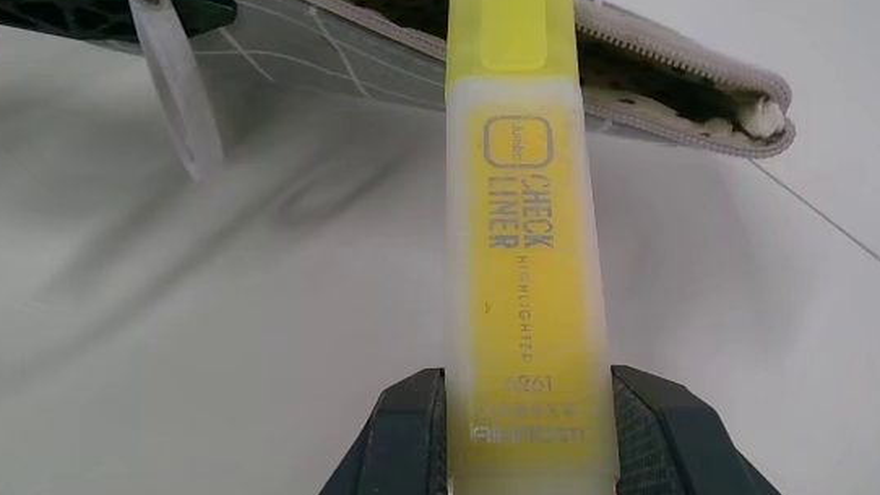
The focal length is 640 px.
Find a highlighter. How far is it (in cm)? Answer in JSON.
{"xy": [531, 439], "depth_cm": 8.9}
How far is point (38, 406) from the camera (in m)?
0.192
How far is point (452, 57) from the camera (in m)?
0.119
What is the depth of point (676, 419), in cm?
7.4
